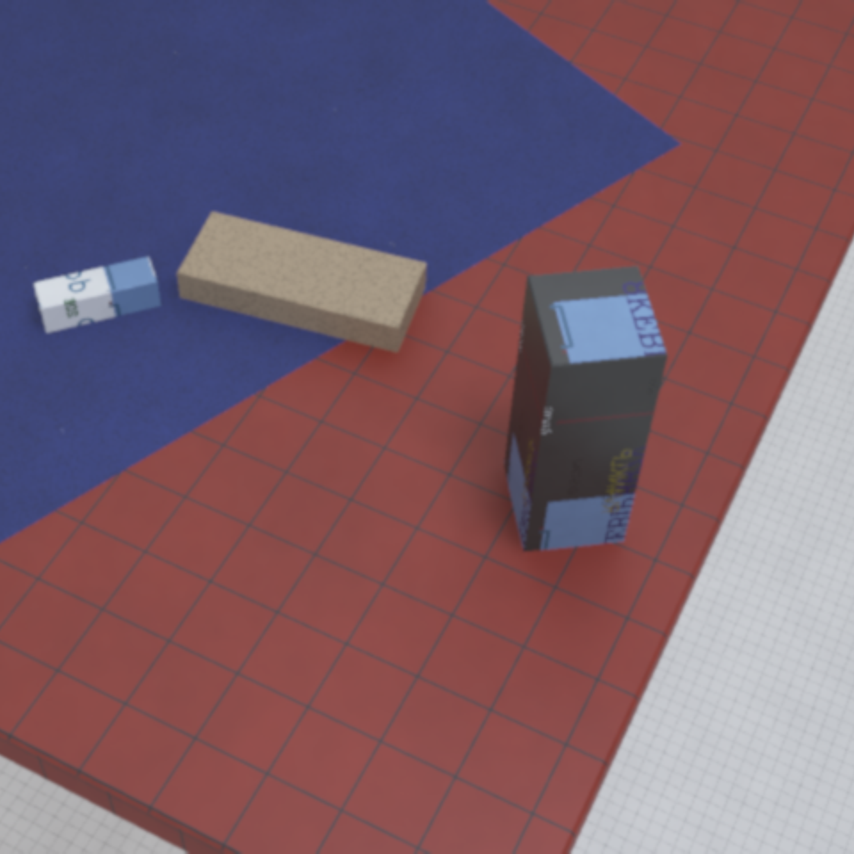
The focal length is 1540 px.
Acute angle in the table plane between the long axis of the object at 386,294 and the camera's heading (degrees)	75 degrees
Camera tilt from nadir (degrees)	39 degrees
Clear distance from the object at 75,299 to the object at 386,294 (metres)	0.012 m
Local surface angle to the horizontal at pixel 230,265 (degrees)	0 degrees
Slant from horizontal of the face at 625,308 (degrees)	0 degrees
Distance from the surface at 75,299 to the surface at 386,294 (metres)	0.175 m
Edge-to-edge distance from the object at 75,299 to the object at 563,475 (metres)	0.224 m
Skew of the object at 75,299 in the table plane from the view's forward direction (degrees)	68 degrees
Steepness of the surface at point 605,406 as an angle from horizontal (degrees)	90 degrees
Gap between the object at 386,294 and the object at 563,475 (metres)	0.097 m
